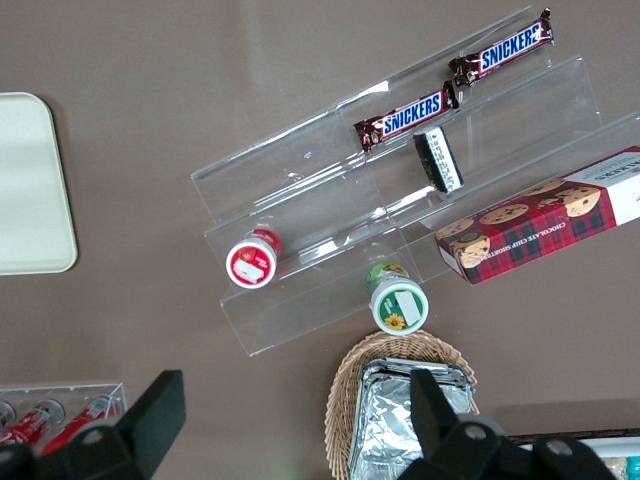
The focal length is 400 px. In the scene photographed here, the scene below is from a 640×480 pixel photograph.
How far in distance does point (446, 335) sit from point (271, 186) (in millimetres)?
354

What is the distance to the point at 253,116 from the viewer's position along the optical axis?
54.9cm

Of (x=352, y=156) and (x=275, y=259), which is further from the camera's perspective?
(x=352, y=156)

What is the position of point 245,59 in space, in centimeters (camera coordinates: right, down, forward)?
(-10.8, -23.8, 53.4)

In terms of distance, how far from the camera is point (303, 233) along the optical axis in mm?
580

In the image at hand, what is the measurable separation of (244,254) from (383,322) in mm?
156

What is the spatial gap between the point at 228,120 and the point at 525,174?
41.8 centimetres

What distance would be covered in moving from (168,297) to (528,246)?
1.640 feet

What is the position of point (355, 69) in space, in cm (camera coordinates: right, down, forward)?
(3.9, -22.6, 53.5)

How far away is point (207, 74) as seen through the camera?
1.766 ft

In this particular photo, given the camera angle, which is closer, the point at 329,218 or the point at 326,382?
the point at 329,218

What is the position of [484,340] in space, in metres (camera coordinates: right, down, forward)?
(0.248, 0.163, 0.625)

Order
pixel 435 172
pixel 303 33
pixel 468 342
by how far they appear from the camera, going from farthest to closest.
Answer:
1. pixel 468 342
2. pixel 303 33
3. pixel 435 172

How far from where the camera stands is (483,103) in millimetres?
538

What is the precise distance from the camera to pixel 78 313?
0.622 metres

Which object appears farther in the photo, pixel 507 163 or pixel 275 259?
pixel 507 163

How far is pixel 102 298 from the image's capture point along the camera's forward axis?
0.614 meters

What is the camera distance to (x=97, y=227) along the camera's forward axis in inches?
23.09

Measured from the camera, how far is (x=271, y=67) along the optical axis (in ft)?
1.761

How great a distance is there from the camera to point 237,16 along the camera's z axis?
1.717ft

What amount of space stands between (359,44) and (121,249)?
17.67 inches

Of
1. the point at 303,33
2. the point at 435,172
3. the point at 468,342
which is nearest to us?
the point at 435,172

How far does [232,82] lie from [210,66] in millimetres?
35
